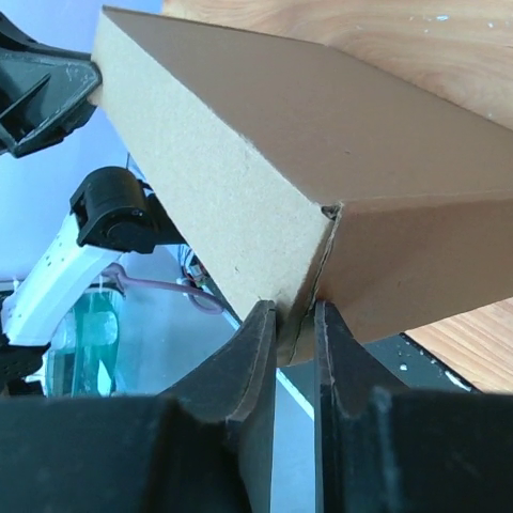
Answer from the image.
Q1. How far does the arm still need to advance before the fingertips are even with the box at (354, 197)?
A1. approx. 1.2cm

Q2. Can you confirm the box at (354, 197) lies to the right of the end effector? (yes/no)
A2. yes

